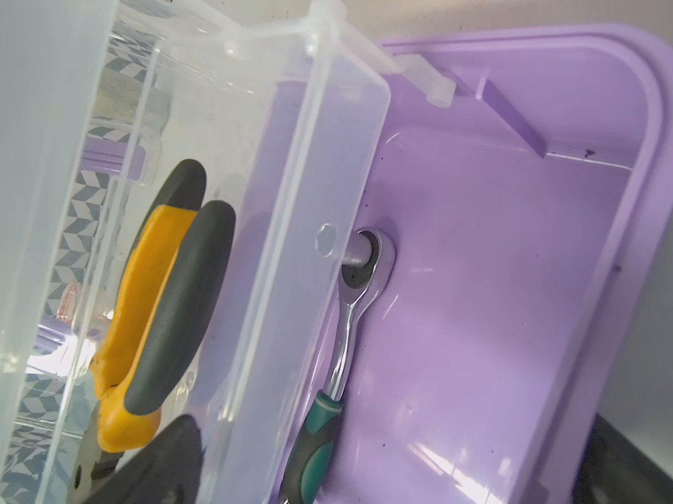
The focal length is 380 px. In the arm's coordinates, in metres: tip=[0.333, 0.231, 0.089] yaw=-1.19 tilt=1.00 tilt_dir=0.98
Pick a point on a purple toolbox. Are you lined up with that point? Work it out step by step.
Purple toolbox: pixel (520, 277)
Spot straight below the gripper: (484, 398)
Gap right in the picture: about 0.018 m
Gap up in the picture: about 0.043 m
Picture right, in the arm's axes = (cos(yaw), sin(yaw)) = (cos(-1.19), sin(-1.19)) = (0.372, -0.928)
Picture up, in the arm's axes = (-sin(yaw), cos(yaw)) = (0.928, 0.372)
Move = gap right * picture right + gap up * picture up = 0.018 * (0.372, -0.928) + 0.043 * (0.928, 0.372) = (0.047, -0.001) m
New position = tip + move = (0.333, 0.231) + (0.047, -0.001) = (0.380, 0.230) m
Length of the move = sqrt(0.047^2 + (-0.001)^2) = 0.047 m
Lined up (within 0.02 m)? 0.047 >= 0.02, so no
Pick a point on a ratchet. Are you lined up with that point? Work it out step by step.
Ratchet: pixel (341, 348)
Spot straight below the gripper: (484, 398)
Gap right in the picture: about -0.070 m
Gap up in the picture: about 0.016 m
Picture right, in the arm's axes = (cos(yaw), sin(yaw)) = (cos(-1.19), sin(-1.19)) = (0.372, -0.928)
Picture up, in the arm's axes = (-sin(yaw), cos(yaw)) = (0.928, 0.372)
Move = gap right * picture right + gap up * picture up = -0.070 * (0.372, -0.928) + 0.016 * (0.928, 0.372) = (-0.011, 0.071) m
New position = tip + move = (0.333, 0.231) + (-0.011, 0.071) = (0.322, 0.302) m
Length of the move = sqrt((-0.011)^2 + 0.071^2) = 0.072 m
Lined up (within 0.02 m)? 0.072 >= 0.02, so no
